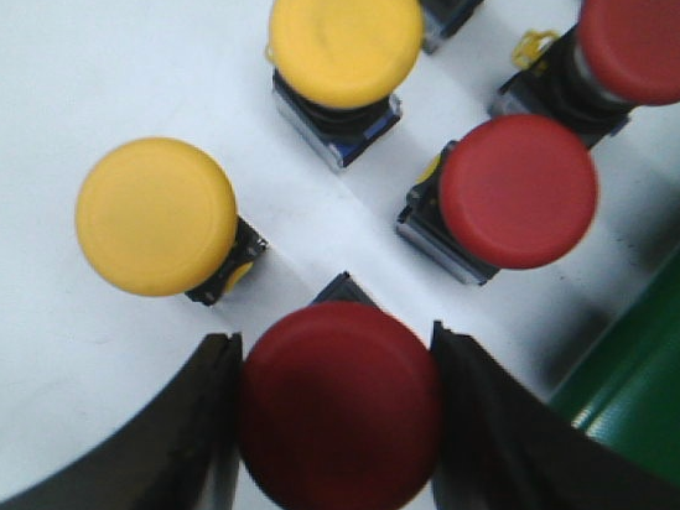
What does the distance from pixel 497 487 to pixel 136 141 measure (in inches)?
4.34

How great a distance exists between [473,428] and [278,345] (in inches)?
1.45

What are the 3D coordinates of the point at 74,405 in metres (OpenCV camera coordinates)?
(-0.092, 0.052, 0.213)

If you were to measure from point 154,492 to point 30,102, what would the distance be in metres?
0.20

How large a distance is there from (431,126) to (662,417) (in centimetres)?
12.3

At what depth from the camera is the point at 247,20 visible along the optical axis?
0.23m

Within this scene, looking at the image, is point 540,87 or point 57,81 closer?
point 540,87

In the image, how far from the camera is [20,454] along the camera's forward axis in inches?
8.31

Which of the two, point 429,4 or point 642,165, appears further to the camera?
point 642,165

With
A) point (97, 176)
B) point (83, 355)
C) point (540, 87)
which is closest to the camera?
point (97, 176)

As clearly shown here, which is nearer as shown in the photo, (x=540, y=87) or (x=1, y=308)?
(x=540, y=87)

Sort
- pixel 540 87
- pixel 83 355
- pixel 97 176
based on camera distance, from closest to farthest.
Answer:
pixel 97 176 < pixel 540 87 < pixel 83 355

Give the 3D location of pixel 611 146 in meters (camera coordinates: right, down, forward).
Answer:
(0.101, -0.040, 0.227)

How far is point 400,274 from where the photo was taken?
221 mm

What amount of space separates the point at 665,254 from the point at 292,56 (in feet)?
0.52

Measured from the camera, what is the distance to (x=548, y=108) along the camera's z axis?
0.631 feet

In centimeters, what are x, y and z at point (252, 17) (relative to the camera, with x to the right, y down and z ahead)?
(-3.3, -8.9, 22.6)

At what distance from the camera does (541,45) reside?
0.19 metres

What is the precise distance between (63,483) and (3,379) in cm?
16.7

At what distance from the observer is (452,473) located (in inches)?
4.28

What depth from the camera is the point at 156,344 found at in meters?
0.22

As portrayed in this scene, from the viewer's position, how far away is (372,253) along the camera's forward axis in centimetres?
22.1

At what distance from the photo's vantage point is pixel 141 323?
0.22 m
